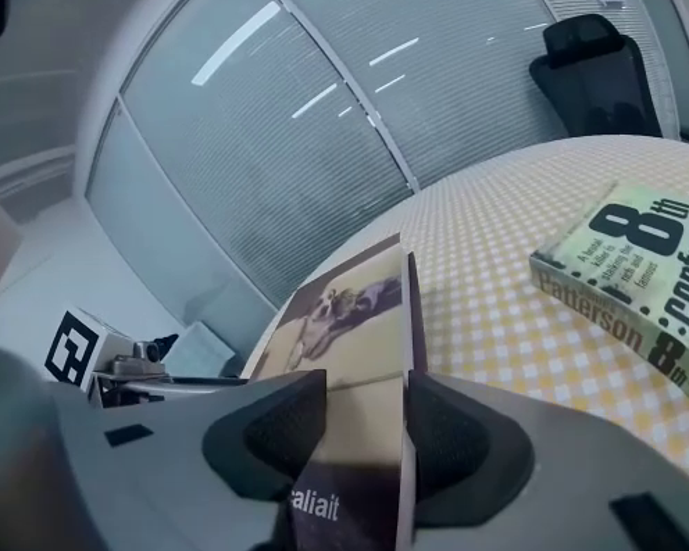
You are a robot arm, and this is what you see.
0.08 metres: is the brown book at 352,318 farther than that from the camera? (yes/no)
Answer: Yes.
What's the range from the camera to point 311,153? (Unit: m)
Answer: Approximately 0.85 metres.
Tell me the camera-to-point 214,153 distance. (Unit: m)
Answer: Approximately 0.89 metres.
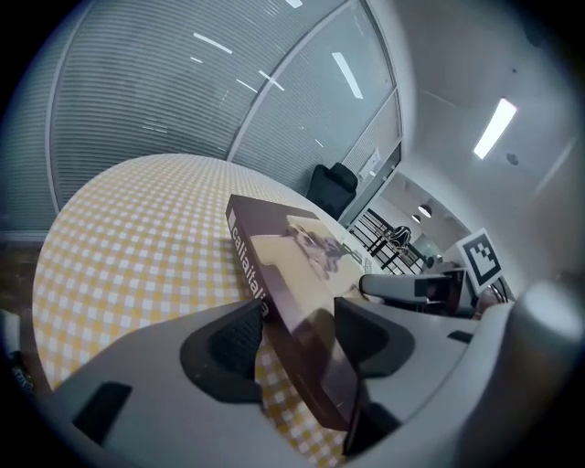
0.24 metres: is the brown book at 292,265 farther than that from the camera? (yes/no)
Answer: No.
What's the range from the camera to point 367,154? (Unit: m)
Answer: Approximately 1.58 metres.
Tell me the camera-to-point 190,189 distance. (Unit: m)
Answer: Approximately 0.27 metres.
